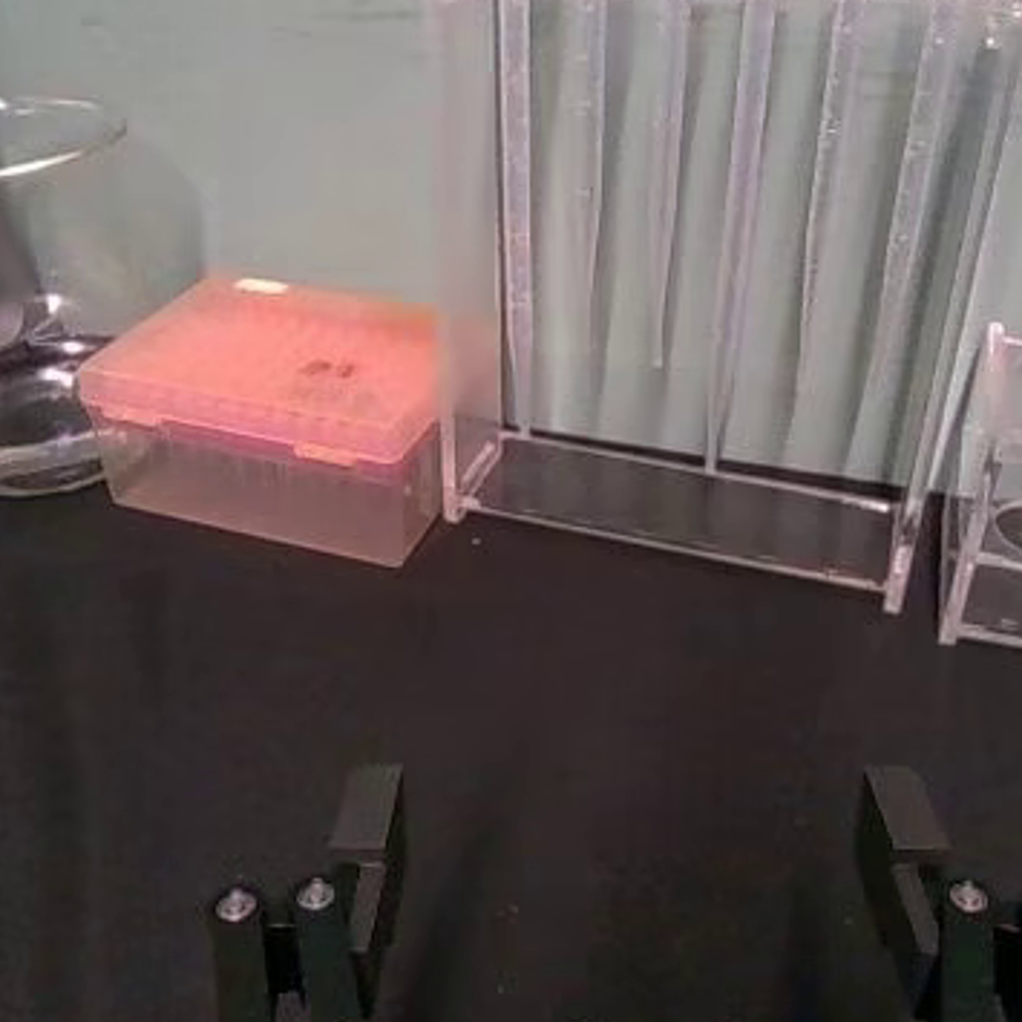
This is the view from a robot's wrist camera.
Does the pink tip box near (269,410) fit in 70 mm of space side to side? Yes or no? no
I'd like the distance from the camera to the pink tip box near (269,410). Estimated at 355 mm.
